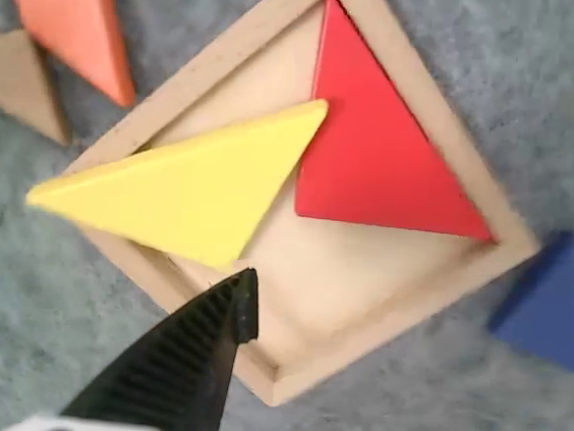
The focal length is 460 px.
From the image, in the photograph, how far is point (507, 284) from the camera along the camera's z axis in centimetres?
18.3

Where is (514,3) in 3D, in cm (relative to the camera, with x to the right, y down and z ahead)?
(6.9, -6.4, 14.1)

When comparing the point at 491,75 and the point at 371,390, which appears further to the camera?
the point at 371,390

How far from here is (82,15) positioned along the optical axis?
0.463 feet

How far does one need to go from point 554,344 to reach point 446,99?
108 mm

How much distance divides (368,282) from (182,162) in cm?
8.4

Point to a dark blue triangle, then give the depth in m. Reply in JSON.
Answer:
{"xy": [547, 308], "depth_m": 0.178}

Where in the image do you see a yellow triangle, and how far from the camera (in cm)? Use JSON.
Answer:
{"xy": [189, 190], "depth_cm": 15.2}

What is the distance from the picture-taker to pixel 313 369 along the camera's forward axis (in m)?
0.186

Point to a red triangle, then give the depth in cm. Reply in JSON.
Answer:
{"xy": [374, 161], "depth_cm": 15.4}

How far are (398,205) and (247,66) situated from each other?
0.226 ft

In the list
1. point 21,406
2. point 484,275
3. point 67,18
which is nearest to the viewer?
point 67,18

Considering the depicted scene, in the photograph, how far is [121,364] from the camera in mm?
89

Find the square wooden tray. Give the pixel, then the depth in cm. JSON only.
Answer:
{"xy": [435, 119], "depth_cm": 14.7}

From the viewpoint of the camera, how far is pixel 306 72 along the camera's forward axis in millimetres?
151

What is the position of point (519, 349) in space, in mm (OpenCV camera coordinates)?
(97, 56, 197)

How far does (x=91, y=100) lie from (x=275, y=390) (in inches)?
5.20

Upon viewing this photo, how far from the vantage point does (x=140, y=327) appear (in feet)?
0.618

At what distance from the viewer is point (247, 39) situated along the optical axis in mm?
139

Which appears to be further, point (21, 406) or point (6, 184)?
point (21, 406)

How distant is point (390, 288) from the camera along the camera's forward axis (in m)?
0.180
